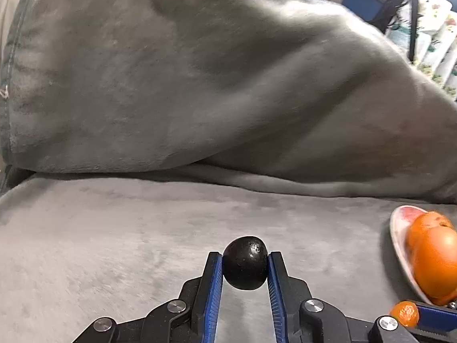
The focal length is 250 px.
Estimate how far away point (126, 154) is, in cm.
20.2
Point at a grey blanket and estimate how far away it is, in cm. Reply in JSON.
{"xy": [89, 250], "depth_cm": 15.9}
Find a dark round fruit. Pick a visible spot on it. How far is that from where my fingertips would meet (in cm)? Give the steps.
Where the fingertips would meet: pixel (244, 259), depth ≈ 13.1 cm
Dark round fruit: pixel (245, 267), depth ≈ 11.2 cm
Ahead = object depth - fingertip depth = 11.2 - 13.1 = -1.9 cm
Right of the fingertips ≈ 0.1 cm
Down from the fingertips ≈ -0.1 cm
Straight-line distance = sqrt(ahead^2 + right^2 + down^2) = sqrt((-1.9)^2 + 0.1^2 + (-0.1)^2) = 1.9 cm
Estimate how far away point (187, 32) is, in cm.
15.4
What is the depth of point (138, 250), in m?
0.17
